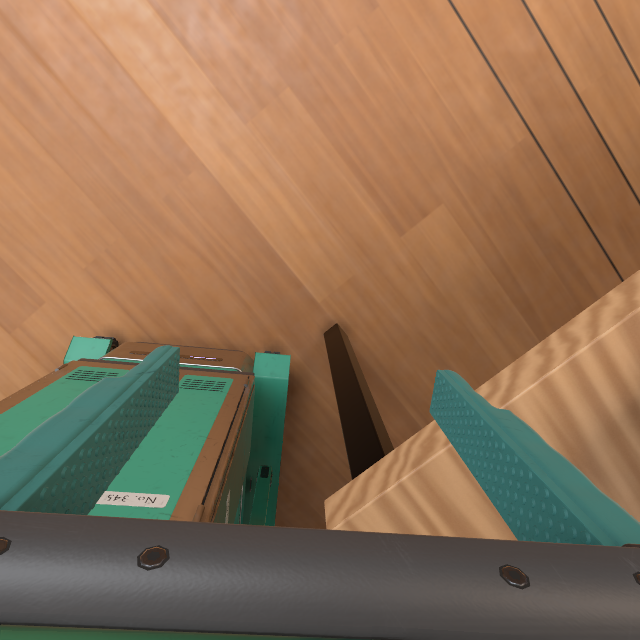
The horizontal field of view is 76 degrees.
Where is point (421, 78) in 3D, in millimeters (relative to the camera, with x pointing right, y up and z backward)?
(250, 594, -996)

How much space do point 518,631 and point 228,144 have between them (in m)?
1.099

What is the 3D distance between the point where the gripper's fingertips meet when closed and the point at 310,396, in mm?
986

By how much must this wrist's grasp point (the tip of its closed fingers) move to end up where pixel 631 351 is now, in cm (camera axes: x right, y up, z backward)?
(28.3, 0.3, -15.5)

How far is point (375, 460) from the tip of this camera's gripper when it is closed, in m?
0.312

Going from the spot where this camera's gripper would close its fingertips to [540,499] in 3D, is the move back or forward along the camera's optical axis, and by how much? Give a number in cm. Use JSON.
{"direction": "back", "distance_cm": 8.9}

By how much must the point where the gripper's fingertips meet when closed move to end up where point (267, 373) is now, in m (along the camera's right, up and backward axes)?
(-0.125, -0.102, -0.802)

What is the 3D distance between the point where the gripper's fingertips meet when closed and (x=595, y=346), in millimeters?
292

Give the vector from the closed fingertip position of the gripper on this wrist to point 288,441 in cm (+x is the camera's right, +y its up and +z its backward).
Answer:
(-8.8, -33.0, -99.7)

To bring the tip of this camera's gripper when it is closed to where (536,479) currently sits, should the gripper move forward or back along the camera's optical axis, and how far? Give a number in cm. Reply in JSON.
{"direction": "back", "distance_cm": 8.7}

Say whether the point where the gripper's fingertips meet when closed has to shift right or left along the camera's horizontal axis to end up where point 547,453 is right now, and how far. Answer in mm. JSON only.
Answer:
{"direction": "right", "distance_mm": 79}

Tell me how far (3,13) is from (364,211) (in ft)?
3.115

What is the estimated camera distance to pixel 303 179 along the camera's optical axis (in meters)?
1.037

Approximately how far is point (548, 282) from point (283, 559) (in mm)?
1248

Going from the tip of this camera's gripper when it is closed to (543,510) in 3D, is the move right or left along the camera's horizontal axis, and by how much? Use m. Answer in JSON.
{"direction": "right", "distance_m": 0.069}

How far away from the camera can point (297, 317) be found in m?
1.119

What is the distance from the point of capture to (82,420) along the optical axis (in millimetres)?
120

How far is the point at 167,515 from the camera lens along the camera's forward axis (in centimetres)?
43.8

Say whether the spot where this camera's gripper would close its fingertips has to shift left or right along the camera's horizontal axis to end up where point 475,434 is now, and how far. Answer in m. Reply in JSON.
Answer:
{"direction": "right", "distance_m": 0.067}

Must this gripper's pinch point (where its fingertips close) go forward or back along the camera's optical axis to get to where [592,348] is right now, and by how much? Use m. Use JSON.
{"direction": "forward", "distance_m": 0.153}
